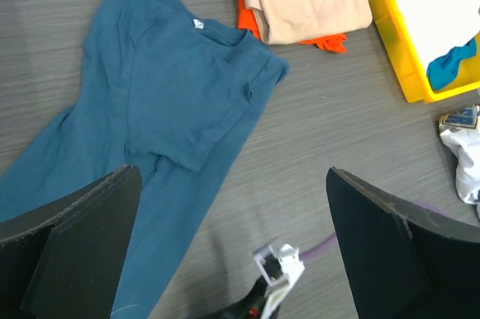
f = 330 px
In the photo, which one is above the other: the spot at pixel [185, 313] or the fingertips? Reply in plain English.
In the photo, the fingertips are above the spot at pixel [185, 313].

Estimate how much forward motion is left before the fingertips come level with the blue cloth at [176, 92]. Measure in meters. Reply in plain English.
The approach depth from the fingertips to the blue cloth at [176, 92] is about 0.254 m.

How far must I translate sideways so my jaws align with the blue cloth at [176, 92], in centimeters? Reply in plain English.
Laterally, the blue cloth at [176, 92] lies away from the gripper tips by 8.5 cm left.

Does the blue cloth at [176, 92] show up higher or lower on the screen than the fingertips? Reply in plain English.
In the 2D image, the blue cloth at [176, 92] appears higher than the fingertips.

